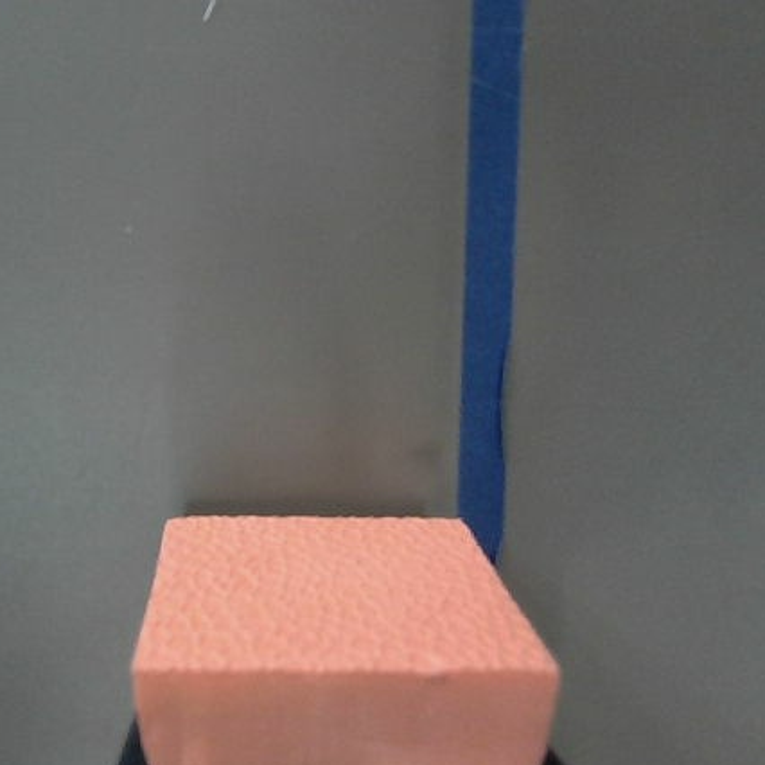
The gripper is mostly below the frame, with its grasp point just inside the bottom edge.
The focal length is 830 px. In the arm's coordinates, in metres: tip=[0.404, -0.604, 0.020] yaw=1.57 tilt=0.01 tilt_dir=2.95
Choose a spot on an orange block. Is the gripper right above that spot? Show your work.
Orange block: pixel (349, 683)
Going straight down, the gripper lands at: (324, 734)
Offset right in the image ~ 0.001 m
Offset up in the image ~ 0.027 m
Image right, in the arm's axes = (cos(yaw), sin(yaw)) = (cos(1.57), sin(1.57)) = (0.001, 1.000)
Image up, in the arm's axes = (-sin(yaw), cos(yaw)) = (-1.000, 0.001)
Move = offset right * image right + offset up * image up = 0.001 * (0.001, 1.000) + 0.027 * (-1.000, 0.001) = (-0.027, 0.001) m
Target = tip + move = (0.404, -0.604) + (-0.027, 0.001) = (0.377, -0.603) m
Distance to move = sqrt((-0.027)**2 + 0.001**2) = 0.027 m
Lined up (within 0.02 m)? 0.027 >= 0.02, so no
